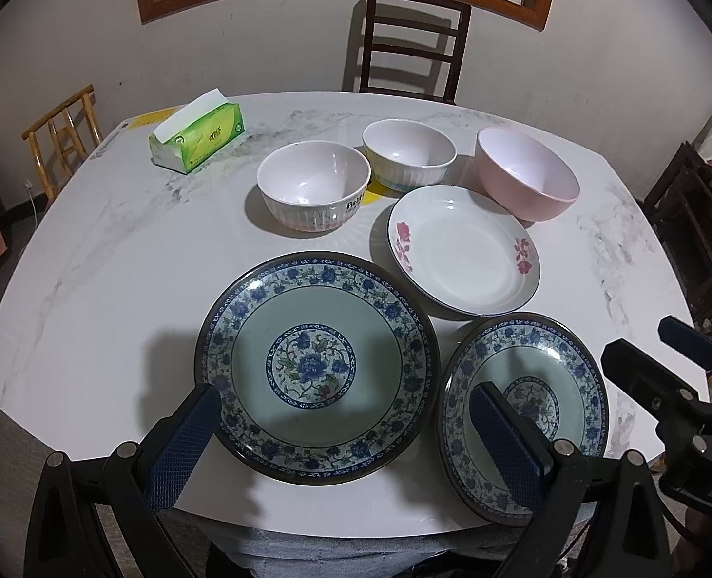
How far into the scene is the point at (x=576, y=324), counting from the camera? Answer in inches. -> 11.0
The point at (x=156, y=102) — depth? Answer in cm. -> 87.9
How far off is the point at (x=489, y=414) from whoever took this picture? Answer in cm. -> 9.0
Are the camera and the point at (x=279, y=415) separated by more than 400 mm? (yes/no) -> no
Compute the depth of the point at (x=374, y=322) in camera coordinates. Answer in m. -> 0.259
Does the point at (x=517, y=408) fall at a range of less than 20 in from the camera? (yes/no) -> yes
